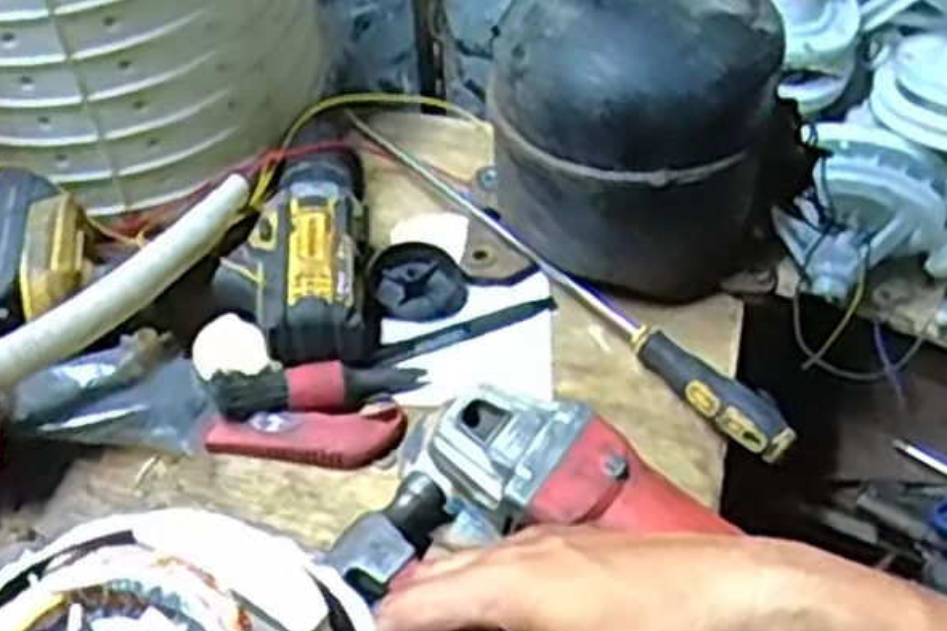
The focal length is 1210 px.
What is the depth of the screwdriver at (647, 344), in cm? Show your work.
Edge pixels: (363, 139), (796, 438)
Actual size parallel to the image plane ≈ 32.0 cm
Size in the image = √((796 - 363)² + (438 - 139)²) = 526 px
Depth = focal length · actual size / size in the image = 1210 · 32.0 / 526 = 73.6 cm
